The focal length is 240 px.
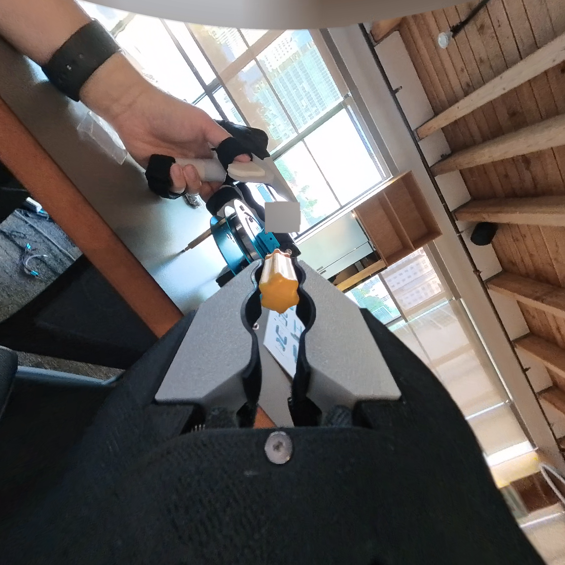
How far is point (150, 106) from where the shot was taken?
220 millimetres

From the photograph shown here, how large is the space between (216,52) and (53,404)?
4275 mm

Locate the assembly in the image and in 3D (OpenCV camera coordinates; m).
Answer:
[238,241], at (-0.041, -0.038, 0.222)

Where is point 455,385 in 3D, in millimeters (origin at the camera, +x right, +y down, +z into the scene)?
(3134, 1878, 4304)

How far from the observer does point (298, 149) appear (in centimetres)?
349.0

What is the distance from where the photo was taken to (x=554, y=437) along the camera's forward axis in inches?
156.22

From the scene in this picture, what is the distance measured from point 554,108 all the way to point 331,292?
10.249 ft

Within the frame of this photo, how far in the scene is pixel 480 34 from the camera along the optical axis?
2049mm

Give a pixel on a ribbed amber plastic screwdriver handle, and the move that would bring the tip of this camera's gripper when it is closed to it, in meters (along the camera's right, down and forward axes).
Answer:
(277,287), offset (-0.001, 0.015, -0.047)

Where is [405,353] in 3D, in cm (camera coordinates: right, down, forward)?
(3.9, 2.3, 7.6)

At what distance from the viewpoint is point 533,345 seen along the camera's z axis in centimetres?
364.4

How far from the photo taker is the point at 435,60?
2.574 m

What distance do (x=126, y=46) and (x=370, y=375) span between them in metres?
5.013

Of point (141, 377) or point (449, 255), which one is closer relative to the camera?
point (141, 377)

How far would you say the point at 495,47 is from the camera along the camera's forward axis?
2.008 meters

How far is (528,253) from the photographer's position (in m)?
2.945

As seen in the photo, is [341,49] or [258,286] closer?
[258,286]

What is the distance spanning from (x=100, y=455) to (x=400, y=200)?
12.634 ft

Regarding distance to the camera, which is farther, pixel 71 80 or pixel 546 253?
pixel 546 253
